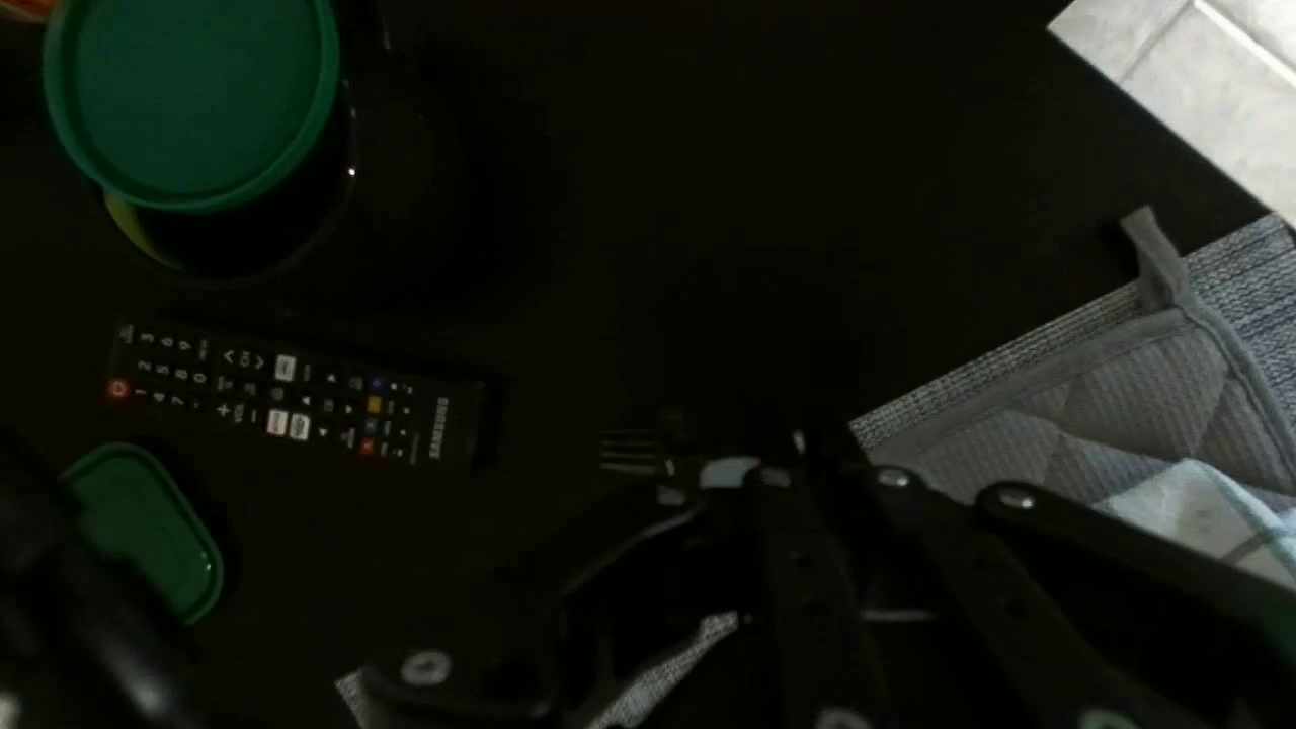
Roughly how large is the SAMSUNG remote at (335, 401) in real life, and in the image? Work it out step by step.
Real span ≈ 16.5 cm
Edges: (112, 358), (483, 431)
Span in the image = √((483 - 112)² + (431 - 358)²) = 378 px
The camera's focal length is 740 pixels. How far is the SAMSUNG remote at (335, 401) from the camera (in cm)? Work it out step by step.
Distance = focal length · real span / span in the image = 740 · 16.5 / 378 = 32.3 cm
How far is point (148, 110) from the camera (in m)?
0.218
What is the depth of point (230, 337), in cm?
31.4
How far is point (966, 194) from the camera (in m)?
0.301
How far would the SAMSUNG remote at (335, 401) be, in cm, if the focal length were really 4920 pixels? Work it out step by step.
Distance = focal length · real span / span in the image = 4920 · 16.5 / 378 = 214.8 cm
